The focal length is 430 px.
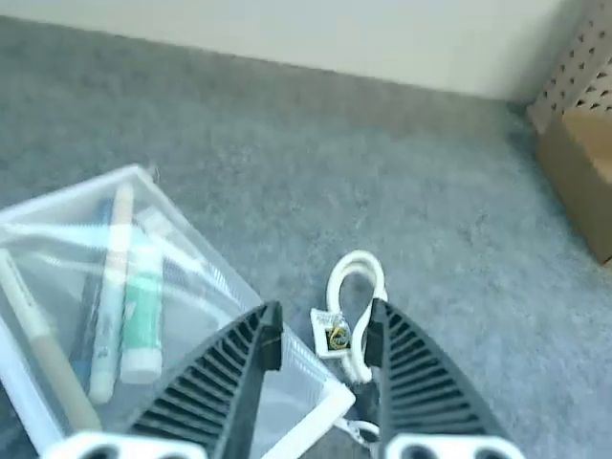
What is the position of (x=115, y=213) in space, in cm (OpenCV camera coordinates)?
(-13.4, -1.1, 28.9)

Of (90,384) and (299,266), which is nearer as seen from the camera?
(90,384)

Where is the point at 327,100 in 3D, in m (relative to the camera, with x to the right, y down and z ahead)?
(0.011, -0.131, 0.437)

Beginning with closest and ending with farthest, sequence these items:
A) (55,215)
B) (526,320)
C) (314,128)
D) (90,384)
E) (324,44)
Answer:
(90,384) → (55,215) → (526,320) → (314,128) → (324,44)

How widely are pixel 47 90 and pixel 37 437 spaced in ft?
0.907

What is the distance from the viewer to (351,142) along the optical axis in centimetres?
39.9

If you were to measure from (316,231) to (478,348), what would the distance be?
0.136m

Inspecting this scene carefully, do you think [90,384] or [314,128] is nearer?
[90,384]

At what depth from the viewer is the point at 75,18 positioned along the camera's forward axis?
445 mm

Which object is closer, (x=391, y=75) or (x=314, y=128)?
(x=314, y=128)

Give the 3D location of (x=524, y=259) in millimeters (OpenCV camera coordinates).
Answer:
(168, 24, 350)

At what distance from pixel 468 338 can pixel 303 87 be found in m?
0.291

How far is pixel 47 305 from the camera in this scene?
0.242 metres

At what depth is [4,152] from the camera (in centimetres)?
30.3

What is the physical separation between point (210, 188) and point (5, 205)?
0.129 m

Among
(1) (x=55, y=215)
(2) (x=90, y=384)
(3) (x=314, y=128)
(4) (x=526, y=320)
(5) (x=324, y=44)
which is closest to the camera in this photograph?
(2) (x=90, y=384)

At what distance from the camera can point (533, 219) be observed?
1.270ft

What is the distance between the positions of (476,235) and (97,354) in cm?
28.3

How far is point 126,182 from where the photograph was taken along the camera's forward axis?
1.012ft

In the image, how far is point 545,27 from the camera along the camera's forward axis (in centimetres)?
49.7

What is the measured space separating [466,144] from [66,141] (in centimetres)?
36.1

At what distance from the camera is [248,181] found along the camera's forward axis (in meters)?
0.335

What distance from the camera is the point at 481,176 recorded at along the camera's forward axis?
1.354 feet
